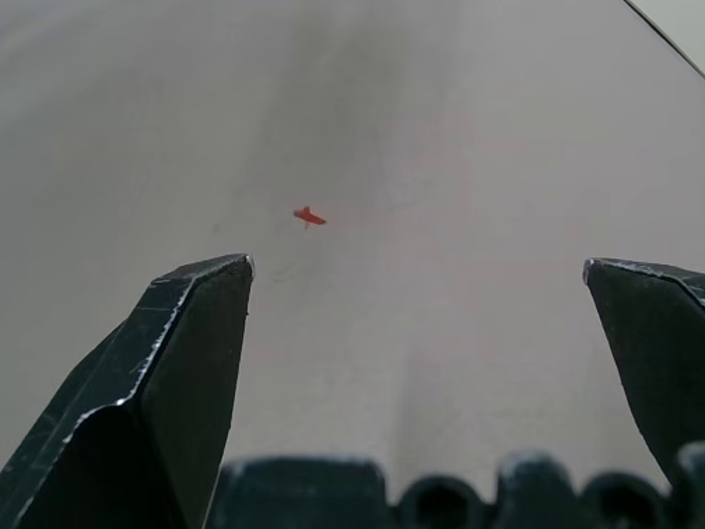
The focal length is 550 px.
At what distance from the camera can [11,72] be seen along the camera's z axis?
0.995 ft

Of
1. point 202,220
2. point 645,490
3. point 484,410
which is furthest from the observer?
point 202,220

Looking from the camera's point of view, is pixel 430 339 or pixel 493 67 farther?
pixel 493 67

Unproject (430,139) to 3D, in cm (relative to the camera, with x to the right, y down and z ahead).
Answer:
(3.6, -5.8, 25.1)

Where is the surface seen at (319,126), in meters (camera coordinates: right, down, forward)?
(-0.015, -0.066, 0.261)

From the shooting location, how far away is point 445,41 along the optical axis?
0.286 metres

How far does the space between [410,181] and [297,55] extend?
0.103 metres

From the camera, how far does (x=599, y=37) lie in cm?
28.7

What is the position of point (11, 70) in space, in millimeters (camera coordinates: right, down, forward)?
(-187, -107, 304)

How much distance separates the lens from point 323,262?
0.731 ft

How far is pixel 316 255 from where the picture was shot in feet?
0.739

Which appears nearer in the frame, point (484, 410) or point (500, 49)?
point (484, 410)

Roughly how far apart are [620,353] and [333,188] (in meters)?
0.167

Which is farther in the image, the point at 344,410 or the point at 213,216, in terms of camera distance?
the point at 213,216

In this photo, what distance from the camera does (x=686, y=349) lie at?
0.235 feet

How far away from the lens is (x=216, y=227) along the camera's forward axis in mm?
237

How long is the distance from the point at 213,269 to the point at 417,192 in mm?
163

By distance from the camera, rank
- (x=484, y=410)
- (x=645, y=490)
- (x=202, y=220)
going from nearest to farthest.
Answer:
(x=645, y=490) < (x=484, y=410) < (x=202, y=220)

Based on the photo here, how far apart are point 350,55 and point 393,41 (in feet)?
0.082

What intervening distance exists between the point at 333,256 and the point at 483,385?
0.255 ft

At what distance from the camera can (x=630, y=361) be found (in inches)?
3.45

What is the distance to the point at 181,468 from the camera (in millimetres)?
68

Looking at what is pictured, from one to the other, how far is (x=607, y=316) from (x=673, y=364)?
20 millimetres
